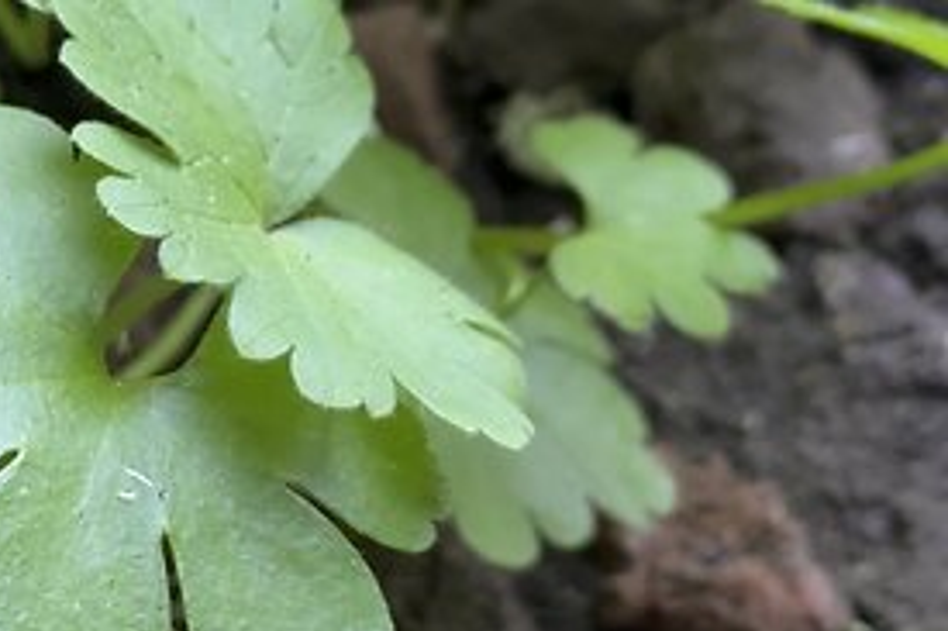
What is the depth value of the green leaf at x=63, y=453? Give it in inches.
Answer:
9.9
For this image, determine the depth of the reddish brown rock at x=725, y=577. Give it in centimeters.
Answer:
30.6
